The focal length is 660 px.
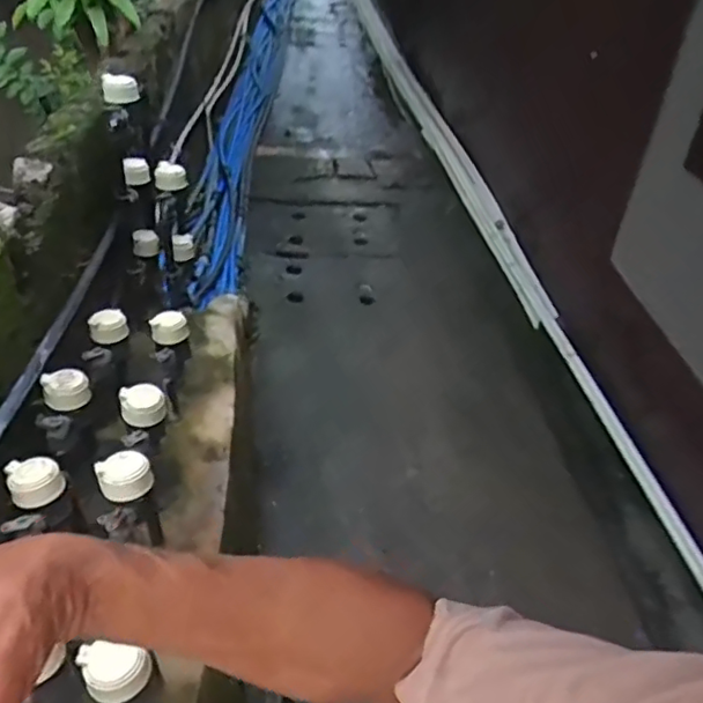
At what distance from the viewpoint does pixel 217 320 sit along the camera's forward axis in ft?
7.123

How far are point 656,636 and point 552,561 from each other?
32.1cm

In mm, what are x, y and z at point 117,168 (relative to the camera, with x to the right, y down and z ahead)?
(-636, -498, 1782)

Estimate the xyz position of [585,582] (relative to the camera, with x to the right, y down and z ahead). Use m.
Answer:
(0.617, 0.608, 1.729)

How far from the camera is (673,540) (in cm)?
180.0

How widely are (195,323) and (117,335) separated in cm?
53.1

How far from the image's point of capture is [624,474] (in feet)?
6.791

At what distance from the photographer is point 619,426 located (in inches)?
82.31

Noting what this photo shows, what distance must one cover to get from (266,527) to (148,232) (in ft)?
3.249

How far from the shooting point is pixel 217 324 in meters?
2.168

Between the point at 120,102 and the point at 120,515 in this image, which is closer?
the point at 120,515

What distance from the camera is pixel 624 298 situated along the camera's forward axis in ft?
6.578

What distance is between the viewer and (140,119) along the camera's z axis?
7.410ft

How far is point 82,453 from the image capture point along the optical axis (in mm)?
1637

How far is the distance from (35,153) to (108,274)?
1.359ft

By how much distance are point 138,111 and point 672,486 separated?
81.17 inches

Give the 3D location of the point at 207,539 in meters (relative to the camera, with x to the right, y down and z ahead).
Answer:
(-0.328, 0.428, 1.496)

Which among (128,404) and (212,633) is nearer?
(212,633)

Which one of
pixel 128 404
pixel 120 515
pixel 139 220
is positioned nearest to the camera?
pixel 120 515

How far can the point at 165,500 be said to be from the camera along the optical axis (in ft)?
4.957

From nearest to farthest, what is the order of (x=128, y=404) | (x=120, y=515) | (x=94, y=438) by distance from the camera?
(x=120, y=515)
(x=128, y=404)
(x=94, y=438)

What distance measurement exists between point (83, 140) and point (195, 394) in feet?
2.384
